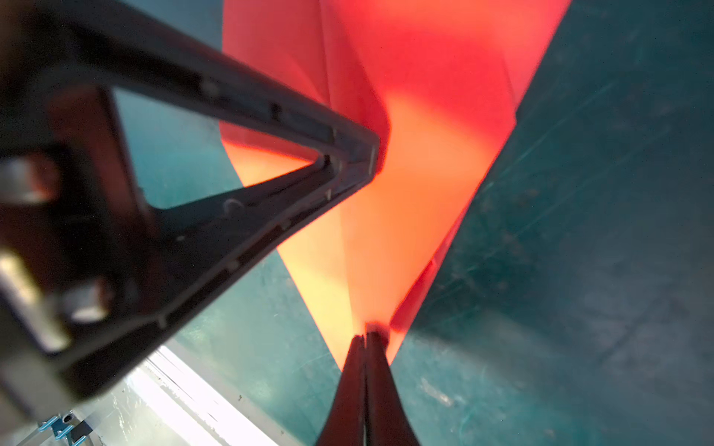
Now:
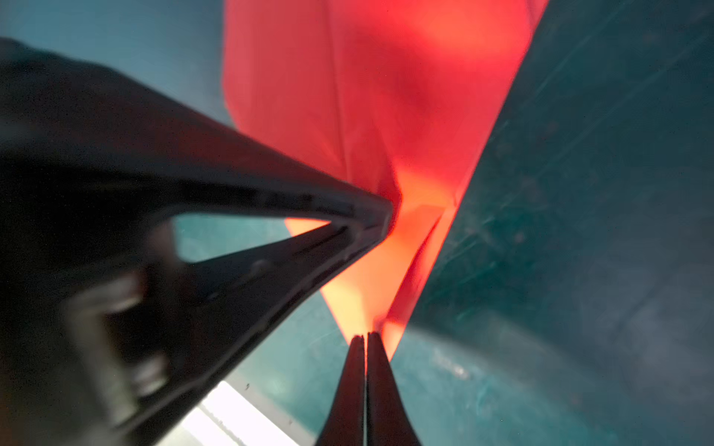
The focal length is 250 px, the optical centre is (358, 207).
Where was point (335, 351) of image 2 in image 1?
[328, 372]
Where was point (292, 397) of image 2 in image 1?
[284, 410]
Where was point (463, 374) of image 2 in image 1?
[448, 401]
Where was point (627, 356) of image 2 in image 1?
[596, 397]
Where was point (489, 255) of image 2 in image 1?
[474, 300]
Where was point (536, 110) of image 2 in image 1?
[520, 178]
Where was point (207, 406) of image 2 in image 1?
[198, 414]
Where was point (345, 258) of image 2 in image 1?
moved
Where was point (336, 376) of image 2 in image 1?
[327, 395]
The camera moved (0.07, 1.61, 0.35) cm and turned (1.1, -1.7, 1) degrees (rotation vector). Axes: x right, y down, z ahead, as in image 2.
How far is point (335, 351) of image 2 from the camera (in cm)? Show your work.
Match in image 1: (328, 372)
Lens distortion: small, but non-square pixels can throw off triangulation
Depth by eye ≈ 12.8 cm
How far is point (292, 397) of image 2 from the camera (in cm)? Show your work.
Match in image 1: (284, 410)
Lens distortion: small, but non-square pixels can throw off triangulation
Depth by eye ≈ 16.3 cm
